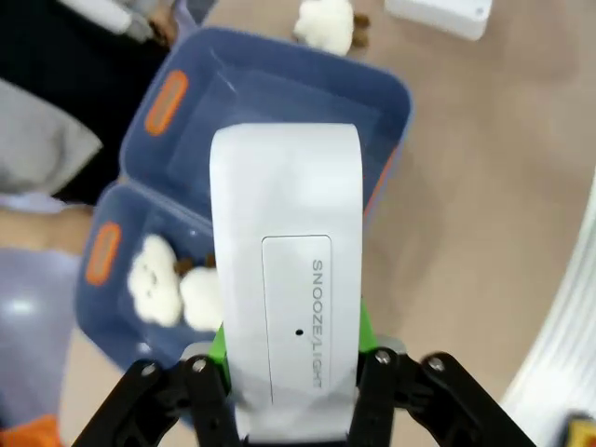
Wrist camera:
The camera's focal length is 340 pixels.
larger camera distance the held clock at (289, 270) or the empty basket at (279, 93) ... The empty basket.
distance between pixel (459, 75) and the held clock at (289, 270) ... 38.1 cm.
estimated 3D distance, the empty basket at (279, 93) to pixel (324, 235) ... 34.6 cm.
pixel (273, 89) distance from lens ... 40.1 cm.
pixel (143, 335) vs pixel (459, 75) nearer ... Pixel (459, 75).
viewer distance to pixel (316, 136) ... 9.7 cm.
